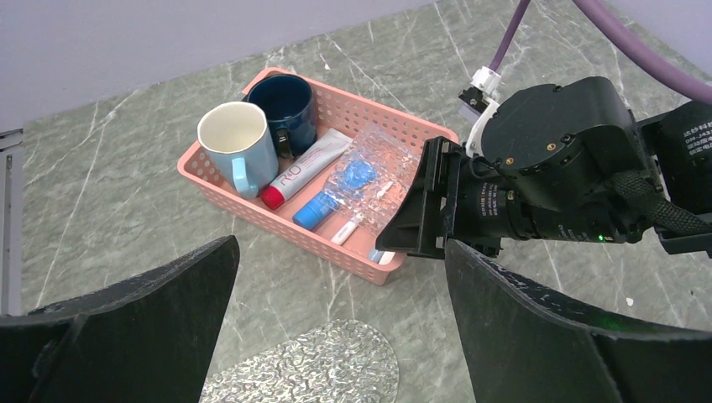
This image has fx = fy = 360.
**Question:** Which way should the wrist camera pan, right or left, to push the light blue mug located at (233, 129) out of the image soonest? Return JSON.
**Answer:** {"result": "right"}

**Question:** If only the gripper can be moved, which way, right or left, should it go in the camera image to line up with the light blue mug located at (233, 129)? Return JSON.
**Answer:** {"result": "left"}

